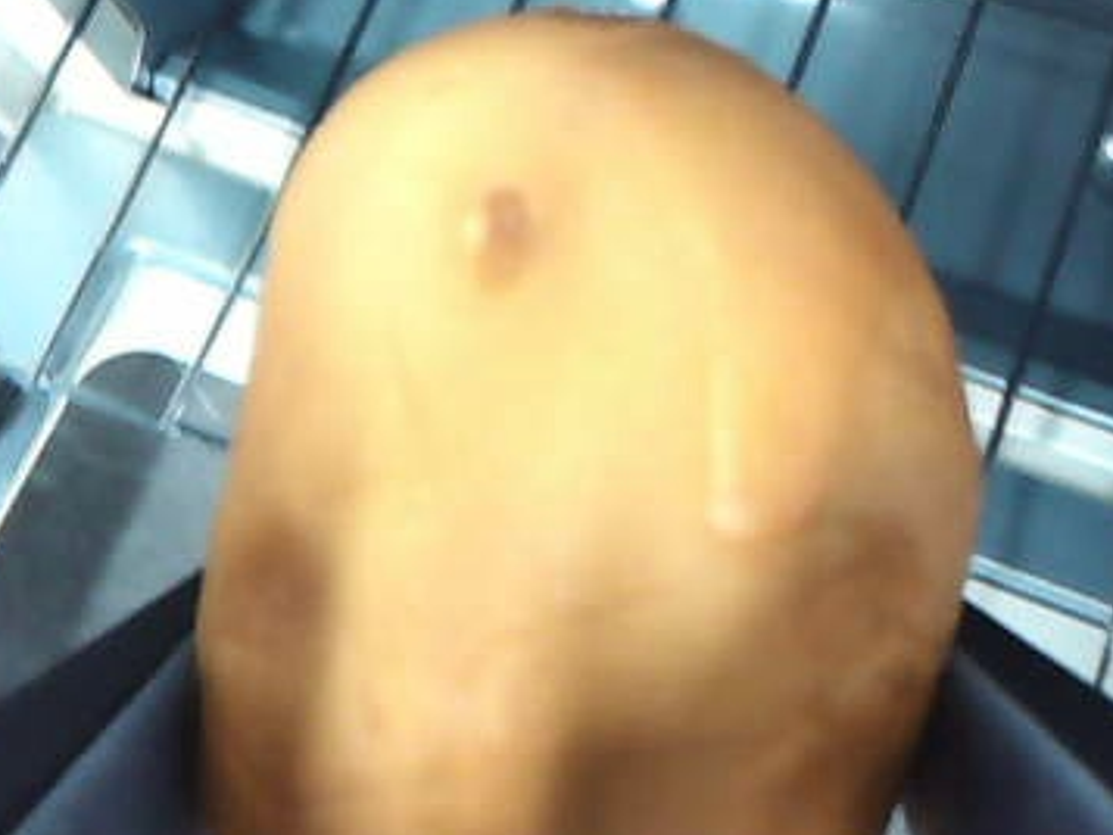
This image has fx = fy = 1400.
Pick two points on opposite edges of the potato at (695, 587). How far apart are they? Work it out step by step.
Physical size: about 5.4 cm
Opposite edges: (223, 497), (951, 637)
Size in pixels = sqrt((951 - 223)^2 + (637 - 497)^2) = 741 px
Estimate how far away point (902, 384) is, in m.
0.094
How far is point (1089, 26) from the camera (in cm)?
26.7
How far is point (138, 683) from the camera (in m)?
0.102
